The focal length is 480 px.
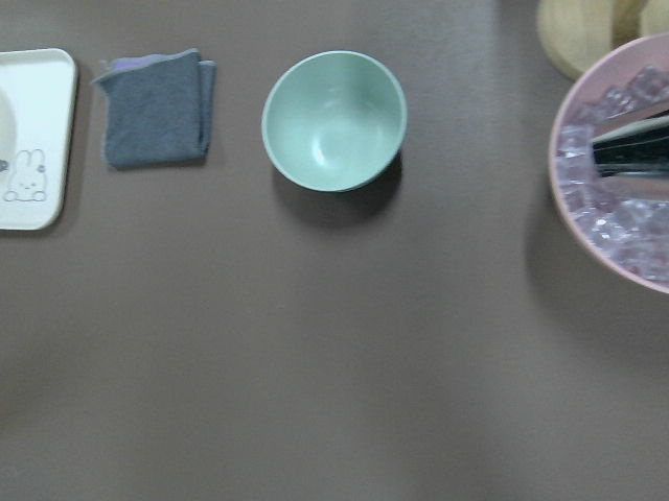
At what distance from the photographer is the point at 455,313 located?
1.470 ft

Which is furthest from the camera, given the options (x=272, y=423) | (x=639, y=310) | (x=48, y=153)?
(x=48, y=153)

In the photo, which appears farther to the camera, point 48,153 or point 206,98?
point 48,153

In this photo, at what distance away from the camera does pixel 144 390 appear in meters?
0.504

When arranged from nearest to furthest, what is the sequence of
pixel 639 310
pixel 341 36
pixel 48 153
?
pixel 639 310 < pixel 341 36 < pixel 48 153

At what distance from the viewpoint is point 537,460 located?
16.41 inches

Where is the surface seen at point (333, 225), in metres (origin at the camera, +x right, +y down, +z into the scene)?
(-0.002, -0.023, 0.484)

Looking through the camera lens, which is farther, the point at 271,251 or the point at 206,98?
the point at 206,98

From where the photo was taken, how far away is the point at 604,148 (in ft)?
1.173

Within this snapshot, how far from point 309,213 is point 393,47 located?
0.628 ft

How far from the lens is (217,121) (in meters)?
0.528

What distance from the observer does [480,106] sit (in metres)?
0.468

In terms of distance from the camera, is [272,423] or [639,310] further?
[272,423]

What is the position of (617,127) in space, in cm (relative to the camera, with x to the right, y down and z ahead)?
(21.0, -9.0, 36.0)

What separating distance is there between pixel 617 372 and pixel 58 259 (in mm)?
580

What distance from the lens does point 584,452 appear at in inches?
16.15

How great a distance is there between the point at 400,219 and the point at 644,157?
0.205m

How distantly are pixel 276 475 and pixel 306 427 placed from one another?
5.5 centimetres

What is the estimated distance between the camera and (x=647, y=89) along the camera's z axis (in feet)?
1.250

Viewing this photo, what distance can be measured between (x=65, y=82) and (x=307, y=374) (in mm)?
449

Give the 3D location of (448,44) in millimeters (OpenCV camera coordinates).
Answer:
(113, -205, 484)

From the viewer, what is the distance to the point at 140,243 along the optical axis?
52.8 cm

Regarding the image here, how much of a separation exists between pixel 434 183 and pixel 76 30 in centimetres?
47.3
